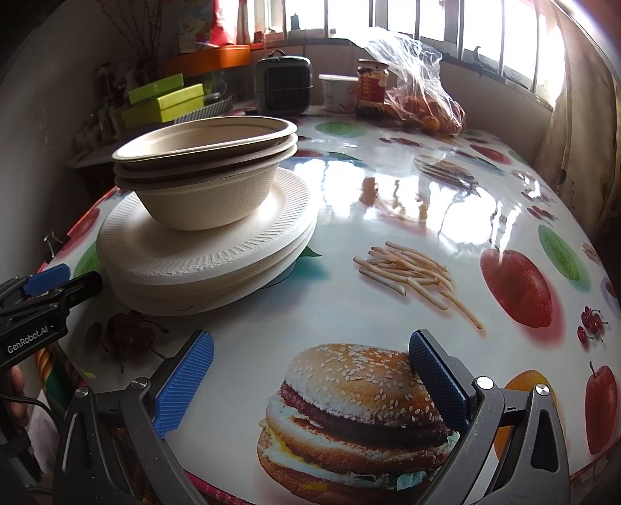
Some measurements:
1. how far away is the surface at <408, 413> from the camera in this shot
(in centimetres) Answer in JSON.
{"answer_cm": 8.7}
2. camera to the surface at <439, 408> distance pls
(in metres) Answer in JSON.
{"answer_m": 0.069}
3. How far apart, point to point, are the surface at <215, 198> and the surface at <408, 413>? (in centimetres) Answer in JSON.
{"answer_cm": 14.3}
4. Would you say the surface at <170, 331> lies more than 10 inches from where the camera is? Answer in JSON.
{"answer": false}
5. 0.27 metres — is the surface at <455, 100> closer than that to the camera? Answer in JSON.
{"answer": false}
